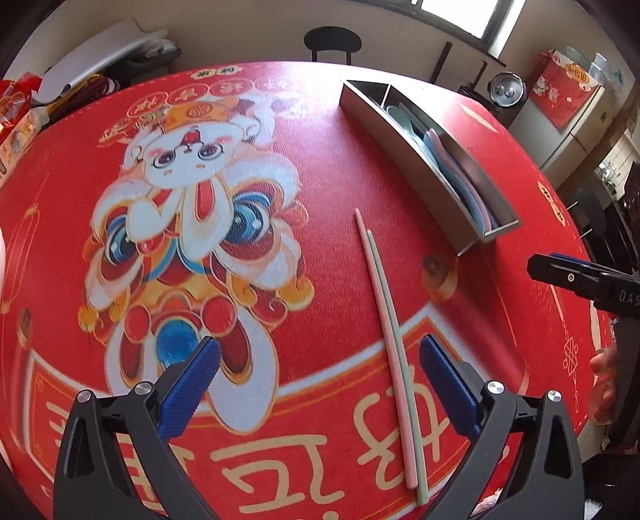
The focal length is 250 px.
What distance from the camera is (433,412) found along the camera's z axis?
0.141 meters

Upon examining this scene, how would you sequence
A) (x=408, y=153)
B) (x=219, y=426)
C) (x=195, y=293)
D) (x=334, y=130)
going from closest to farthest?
(x=219, y=426) < (x=195, y=293) < (x=408, y=153) < (x=334, y=130)

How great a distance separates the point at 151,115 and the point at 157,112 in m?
0.011

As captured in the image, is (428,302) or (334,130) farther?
(334,130)

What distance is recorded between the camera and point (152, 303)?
0.146 m

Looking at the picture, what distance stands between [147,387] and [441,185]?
24.1cm

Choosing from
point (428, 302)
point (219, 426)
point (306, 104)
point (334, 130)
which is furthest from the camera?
point (306, 104)

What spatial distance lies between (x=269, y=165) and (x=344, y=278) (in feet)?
0.431

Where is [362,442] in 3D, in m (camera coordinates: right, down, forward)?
(0.029, 0.114, 0.128)

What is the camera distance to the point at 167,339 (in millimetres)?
138

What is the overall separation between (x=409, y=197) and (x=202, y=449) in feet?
0.904

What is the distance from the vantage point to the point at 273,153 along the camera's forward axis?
229mm

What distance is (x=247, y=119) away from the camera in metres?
0.253

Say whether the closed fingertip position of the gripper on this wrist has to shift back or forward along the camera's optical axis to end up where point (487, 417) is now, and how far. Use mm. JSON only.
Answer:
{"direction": "back", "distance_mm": 79}

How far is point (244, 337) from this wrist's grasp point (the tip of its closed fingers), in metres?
0.052

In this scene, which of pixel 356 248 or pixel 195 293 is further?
pixel 356 248

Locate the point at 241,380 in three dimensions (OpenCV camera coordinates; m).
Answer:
(-0.048, 0.071, 0.137)

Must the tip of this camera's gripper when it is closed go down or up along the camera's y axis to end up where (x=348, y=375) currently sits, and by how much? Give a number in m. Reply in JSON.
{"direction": "down", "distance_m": 0.036}

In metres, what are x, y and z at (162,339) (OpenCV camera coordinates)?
(-0.105, 0.049, 0.137)

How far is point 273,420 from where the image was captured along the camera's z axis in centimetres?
12.8

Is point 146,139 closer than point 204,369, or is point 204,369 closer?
point 204,369

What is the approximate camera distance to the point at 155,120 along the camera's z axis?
240 millimetres

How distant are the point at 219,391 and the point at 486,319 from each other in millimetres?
222

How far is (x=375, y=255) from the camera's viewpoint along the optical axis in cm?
18.7

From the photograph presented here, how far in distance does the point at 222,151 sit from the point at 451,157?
0.873 feet

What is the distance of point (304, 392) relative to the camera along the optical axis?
139 mm

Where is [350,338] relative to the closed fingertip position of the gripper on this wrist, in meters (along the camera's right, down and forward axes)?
(0.022, 0.013, 0.029)
